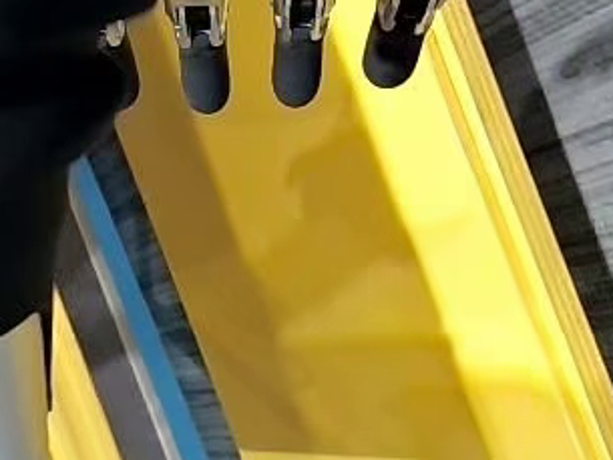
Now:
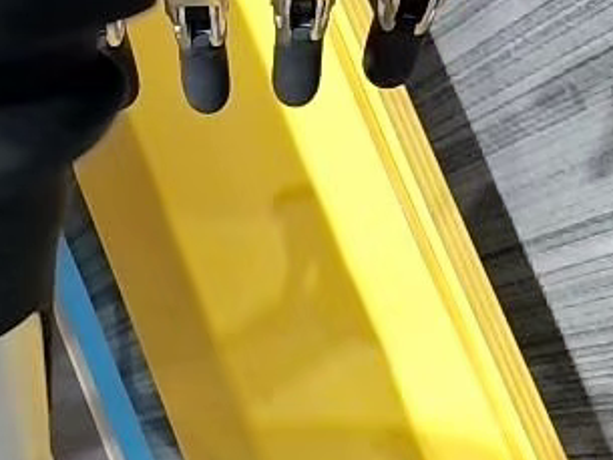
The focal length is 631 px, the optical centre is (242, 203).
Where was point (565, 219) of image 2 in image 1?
[609, 111]
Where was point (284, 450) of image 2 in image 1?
[304, 344]
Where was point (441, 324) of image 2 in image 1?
[475, 204]
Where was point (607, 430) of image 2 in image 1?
out of view
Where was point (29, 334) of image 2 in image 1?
on the gripper
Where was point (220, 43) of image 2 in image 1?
on the gripper
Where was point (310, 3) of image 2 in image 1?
on the gripper
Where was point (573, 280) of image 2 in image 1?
out of view
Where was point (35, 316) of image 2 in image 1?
on the gripper
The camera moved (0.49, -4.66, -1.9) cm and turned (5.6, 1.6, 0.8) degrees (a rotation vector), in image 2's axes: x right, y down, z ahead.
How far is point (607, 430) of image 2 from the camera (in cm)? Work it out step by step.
Same point in image 1: out of view, so can't triangulate
Depth ≈ 63.7 cm
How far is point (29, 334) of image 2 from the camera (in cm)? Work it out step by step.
Same point in image 1: it moves with the camera, so can't triangulate
Depth ≈ 6.7 cm
